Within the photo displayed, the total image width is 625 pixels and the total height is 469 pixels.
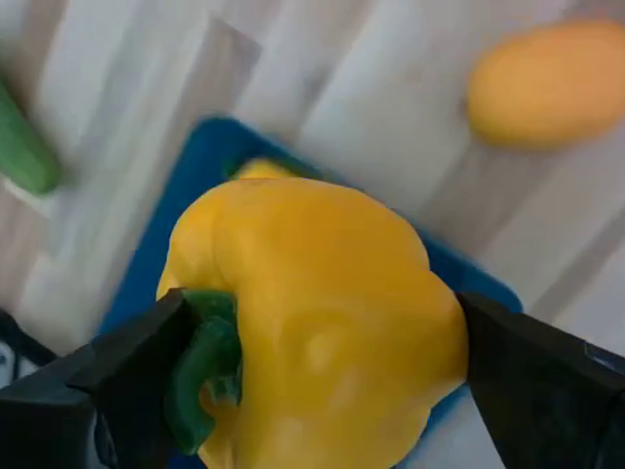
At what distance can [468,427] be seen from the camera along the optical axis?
29.7cm

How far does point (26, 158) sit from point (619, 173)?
363mm

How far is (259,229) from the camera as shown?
90mm

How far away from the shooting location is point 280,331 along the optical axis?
8.0 centimetres

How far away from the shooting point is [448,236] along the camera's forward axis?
0.875ft

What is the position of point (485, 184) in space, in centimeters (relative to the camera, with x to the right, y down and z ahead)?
(10.1, -3.0, 25.6)

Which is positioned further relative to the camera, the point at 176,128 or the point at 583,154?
the point at 176,128

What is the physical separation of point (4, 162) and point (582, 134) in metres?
0.34

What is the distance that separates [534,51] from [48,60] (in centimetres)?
29.5

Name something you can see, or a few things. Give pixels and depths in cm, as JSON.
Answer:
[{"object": "yellow bell pepper", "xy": [319, 325], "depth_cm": 8.1}, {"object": "green stem", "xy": [206, 365], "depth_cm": 8.7}]

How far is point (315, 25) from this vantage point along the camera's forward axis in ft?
0.81

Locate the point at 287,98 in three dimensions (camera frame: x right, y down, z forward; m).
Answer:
(-0.016, -0.084, 0.261)

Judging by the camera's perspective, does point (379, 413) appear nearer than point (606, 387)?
No

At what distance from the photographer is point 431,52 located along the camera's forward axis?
9.58 inches

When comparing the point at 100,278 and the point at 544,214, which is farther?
the point at 100,278

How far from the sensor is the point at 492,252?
0.870 feet

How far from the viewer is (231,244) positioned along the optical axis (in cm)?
9.1

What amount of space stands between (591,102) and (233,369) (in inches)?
7.66
